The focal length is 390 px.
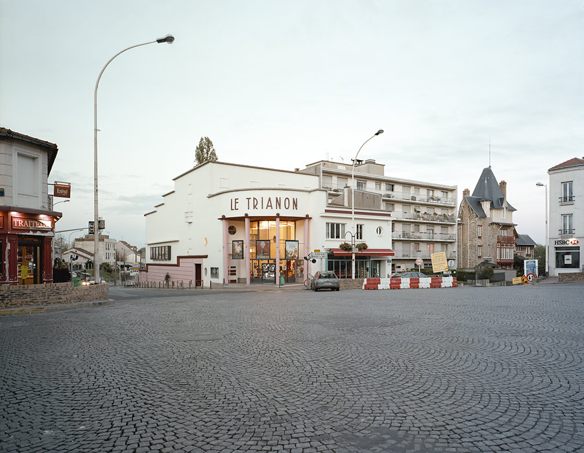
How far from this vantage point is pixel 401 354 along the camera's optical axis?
7.57 meters

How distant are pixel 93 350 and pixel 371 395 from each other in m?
5.97

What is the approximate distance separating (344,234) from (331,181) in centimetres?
1348

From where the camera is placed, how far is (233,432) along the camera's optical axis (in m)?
4.25

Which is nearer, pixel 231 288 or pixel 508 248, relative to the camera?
pixel 231 288

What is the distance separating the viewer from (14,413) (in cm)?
489

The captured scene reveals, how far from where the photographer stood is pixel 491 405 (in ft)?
16.1

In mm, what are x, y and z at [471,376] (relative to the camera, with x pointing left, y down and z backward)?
(-2798, 2348, -6074)

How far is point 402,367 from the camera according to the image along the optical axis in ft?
21.9

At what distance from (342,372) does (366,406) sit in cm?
143

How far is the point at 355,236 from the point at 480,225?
3276 centimetres

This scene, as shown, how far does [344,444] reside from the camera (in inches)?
156

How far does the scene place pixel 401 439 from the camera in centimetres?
407

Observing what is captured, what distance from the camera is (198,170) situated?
140 feet

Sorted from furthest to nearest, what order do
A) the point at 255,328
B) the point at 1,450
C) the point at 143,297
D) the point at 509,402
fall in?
the point at 143,297 > the point at 255,328 > the point at 509,402 > the point at 1,450

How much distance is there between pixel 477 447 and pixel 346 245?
3141cm

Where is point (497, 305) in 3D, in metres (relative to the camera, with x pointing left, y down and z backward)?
(-8.32, 3.21, -15.78)

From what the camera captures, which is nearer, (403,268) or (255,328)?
(255,328)

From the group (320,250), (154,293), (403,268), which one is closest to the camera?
(154,293)

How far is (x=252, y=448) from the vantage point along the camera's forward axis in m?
3.90

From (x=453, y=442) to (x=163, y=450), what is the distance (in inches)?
116

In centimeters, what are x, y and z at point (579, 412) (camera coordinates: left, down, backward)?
(-345, 224, -468)
